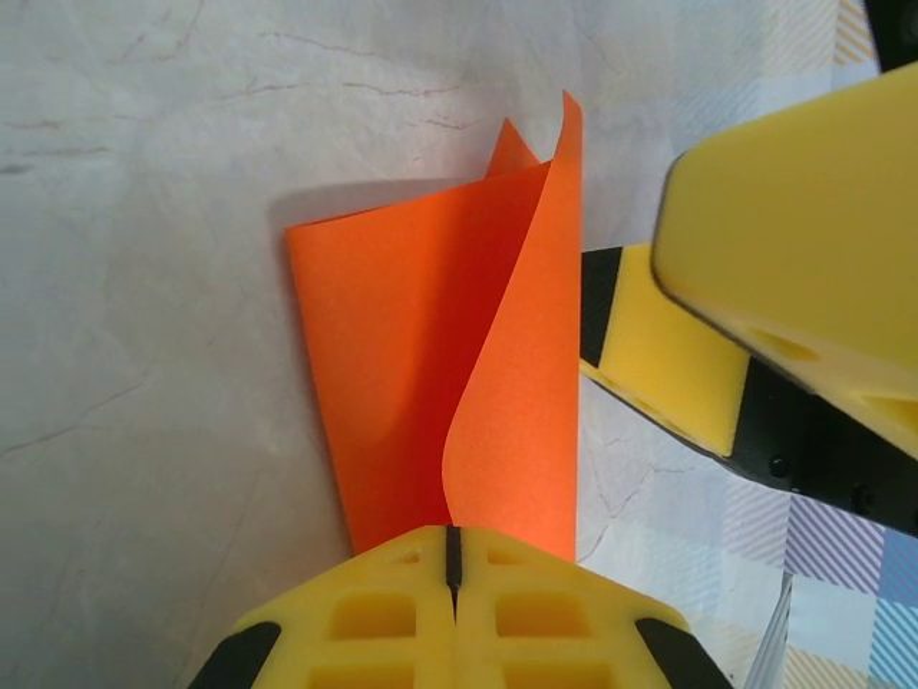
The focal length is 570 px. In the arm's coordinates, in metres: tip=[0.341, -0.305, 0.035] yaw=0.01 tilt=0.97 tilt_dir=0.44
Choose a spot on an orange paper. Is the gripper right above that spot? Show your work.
Orange paper: at (441, 312)
Going straight down, the gripper lands at: (386, 535)
Error right in the image ≈ 0.007 m
Error up in the image ≈ 0.040 m
Image right, in the arm's axes = (cos(yaw), sin(yaw)) = (cos(0.01), sin(0.01)) = (1.000, 0.010)
Image up, in the arm's axes = (-sin(yaw), cos(yaw)) = (-0.010, 1.000)
Move = error right × image right + error up × image up = 0.007 × (1.000, 0.010) + 0.040 × (-0.010, 1.000) = (0.007, 0.040) m
Target = tip + move = (0.341, -0.305) + (0.007, 0.040) = (0.348, -0.265) m
Distance to move = √(0.007² + 0.040²) = 0.041 m
Lined up (within 0.02 m)? 0.041 ≥ 0.02, so no
